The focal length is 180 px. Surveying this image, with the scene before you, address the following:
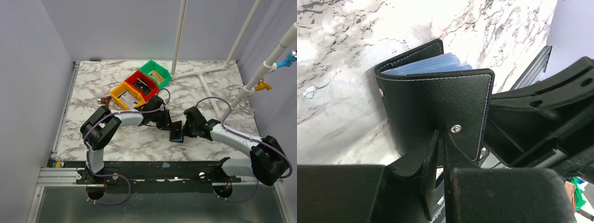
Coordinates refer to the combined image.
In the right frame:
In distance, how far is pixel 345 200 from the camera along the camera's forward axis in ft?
0.10

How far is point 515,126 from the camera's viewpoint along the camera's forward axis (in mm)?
156

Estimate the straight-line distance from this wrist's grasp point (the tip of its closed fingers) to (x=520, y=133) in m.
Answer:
0.07

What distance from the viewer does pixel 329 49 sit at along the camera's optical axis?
0.332 ft

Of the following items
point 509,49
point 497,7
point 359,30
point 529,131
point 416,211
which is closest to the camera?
point 416,211

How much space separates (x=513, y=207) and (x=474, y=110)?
0.373 ft

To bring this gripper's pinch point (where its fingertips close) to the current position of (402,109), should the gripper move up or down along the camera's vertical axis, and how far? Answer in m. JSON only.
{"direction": "up", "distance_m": 0.022}

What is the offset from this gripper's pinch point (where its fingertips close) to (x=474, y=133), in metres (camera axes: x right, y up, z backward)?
(0.031, 0.002, -0.007)

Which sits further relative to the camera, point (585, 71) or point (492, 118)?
point (492, 118)

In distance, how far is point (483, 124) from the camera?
0.15 meters

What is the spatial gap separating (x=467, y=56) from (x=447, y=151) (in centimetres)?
15.0

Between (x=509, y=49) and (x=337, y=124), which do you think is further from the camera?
(x=509, y=49)

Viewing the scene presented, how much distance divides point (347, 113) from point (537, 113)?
0.14 metres

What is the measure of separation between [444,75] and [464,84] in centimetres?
1.6

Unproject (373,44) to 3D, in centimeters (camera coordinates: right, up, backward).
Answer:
(-4.9, 4.6, -12.0)

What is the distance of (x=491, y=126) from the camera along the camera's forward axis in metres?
0.17

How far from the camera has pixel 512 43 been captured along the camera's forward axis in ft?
1.02

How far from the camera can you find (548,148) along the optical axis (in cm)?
13.4

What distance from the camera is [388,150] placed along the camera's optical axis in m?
0.17

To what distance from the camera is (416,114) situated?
0.13 metres

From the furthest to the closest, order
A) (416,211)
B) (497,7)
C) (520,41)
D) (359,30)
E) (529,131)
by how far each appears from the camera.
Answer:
(520,41), (497,7), (529,131), (359,30), (416,211)

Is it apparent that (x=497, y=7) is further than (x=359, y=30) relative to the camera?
Yes

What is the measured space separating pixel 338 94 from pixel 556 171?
0.17 metres

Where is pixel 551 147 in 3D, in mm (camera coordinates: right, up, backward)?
(78, -25, -134)

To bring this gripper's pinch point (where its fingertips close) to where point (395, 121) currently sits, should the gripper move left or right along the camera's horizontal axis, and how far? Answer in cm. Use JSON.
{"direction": "left", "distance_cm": 3.4}

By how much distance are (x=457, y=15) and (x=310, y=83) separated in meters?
0.14

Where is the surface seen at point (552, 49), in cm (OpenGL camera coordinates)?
(31.9, 19.3, -54.2)
